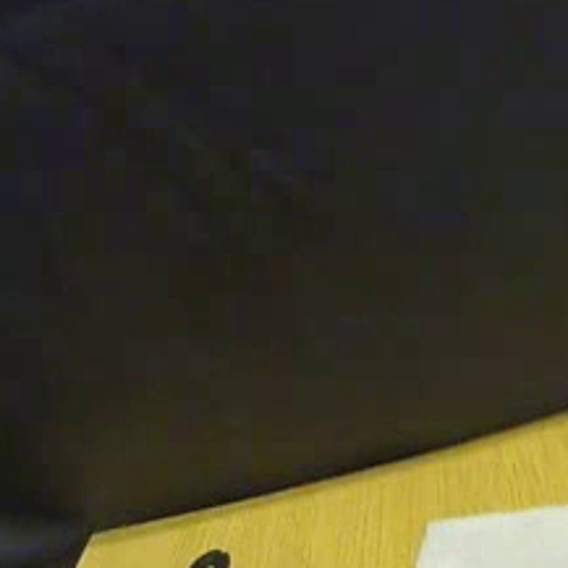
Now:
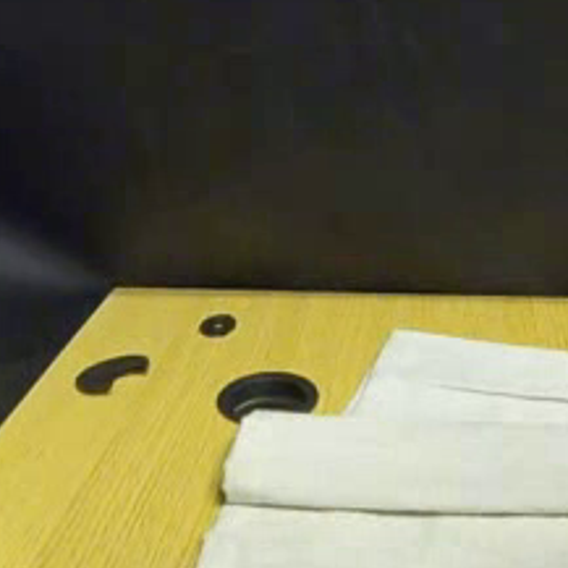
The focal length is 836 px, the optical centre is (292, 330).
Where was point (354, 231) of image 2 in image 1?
[328, 408]
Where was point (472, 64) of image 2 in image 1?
[369, 154]
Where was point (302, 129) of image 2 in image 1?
[186, 315]
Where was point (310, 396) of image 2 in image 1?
out of view
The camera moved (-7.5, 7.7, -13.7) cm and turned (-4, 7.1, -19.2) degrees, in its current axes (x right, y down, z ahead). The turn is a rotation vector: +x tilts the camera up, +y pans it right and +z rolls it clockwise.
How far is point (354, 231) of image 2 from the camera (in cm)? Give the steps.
Match in image 1: (328, 408)
Lens distortion: too large to triangulate
Depth by eye ≈ 50.1 cm
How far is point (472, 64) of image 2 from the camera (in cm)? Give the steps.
Match in image 1: (369, 154)
Lens distortion: too large to triangulate
Depth by eye ≈ 39.9 cm
